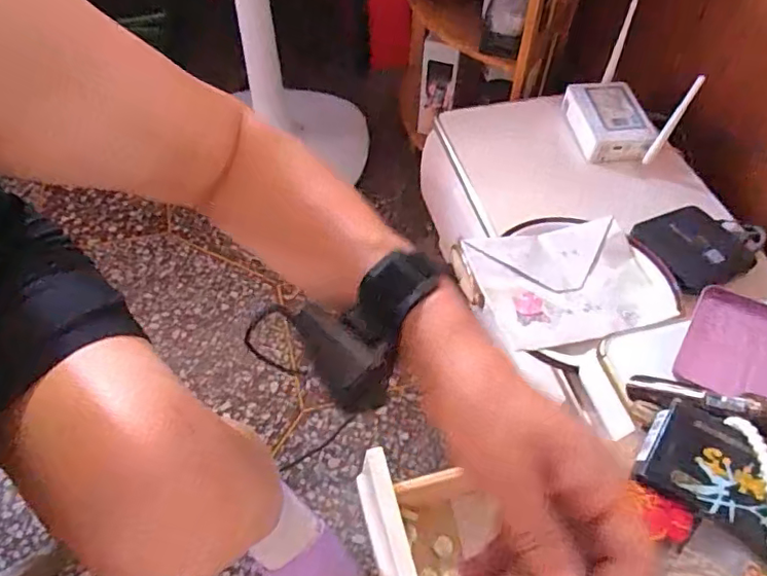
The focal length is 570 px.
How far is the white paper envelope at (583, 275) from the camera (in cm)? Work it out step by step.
Endpoints: (483, 305), (663, 275)
Physical span: about 19.6 cm
Span in the image = sqrt((663 - 483)^2 + (305 - 275)^2) = 182 px
Distance from the camera = focal length * physical span / span in the image = 570 * 19.6 / 182 = 61.4 cm
